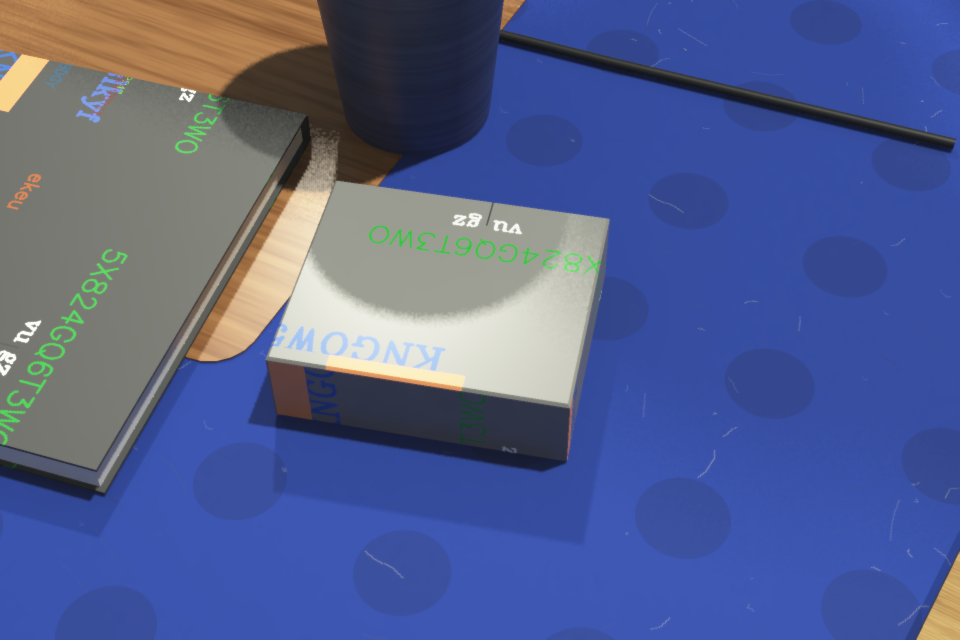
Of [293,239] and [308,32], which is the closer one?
[293,239]

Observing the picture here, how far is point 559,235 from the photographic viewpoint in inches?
16.85

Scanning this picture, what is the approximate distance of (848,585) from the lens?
0.38 metres

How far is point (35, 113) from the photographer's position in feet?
1.59

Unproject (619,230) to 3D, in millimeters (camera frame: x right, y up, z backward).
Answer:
(45, 29, -465)

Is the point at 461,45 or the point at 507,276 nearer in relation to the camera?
the point at 507,276

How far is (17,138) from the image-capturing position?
1.566ft

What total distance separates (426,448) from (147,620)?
0.09 meters

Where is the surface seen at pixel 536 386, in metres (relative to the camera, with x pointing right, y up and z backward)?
(0.015, -0.018, -0.391)

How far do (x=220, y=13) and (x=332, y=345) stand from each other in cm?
19.1

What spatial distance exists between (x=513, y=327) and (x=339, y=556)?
0.258 feet

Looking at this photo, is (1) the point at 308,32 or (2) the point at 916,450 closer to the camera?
(2) the point at 916,450

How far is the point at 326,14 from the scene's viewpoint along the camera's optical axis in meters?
0.45

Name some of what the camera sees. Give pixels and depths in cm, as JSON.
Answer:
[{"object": "box", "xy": [442, 319], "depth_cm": 40.7}]

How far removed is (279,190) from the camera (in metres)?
0.48

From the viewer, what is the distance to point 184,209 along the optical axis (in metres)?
0.46

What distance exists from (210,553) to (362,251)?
3.83 inches

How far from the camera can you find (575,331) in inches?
15.90
